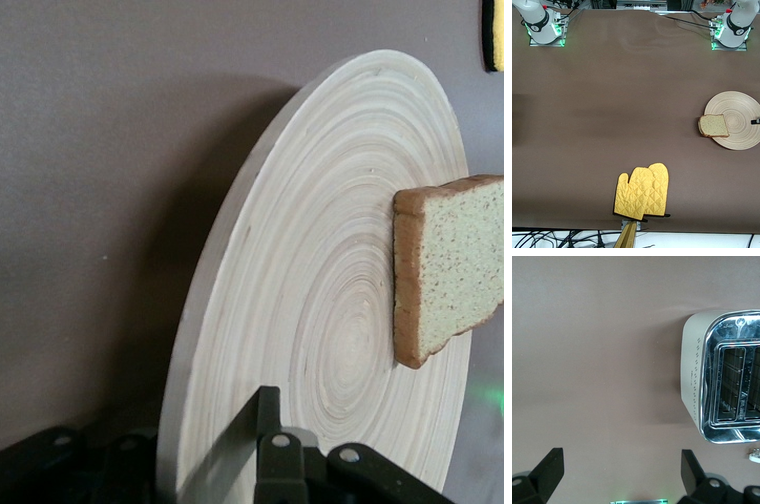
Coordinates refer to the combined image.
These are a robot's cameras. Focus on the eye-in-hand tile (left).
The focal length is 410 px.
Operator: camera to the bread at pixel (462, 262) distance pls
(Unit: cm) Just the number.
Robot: 26.4
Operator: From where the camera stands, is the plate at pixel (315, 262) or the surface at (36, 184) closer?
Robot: surface at (36, 184)
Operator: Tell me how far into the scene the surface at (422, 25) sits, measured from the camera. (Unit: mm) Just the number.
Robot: 304
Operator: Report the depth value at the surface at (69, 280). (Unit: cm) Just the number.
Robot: 11.8
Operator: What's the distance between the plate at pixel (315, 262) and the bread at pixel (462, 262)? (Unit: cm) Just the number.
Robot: 14.0
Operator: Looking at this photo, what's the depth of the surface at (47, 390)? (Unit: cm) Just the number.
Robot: 11.6
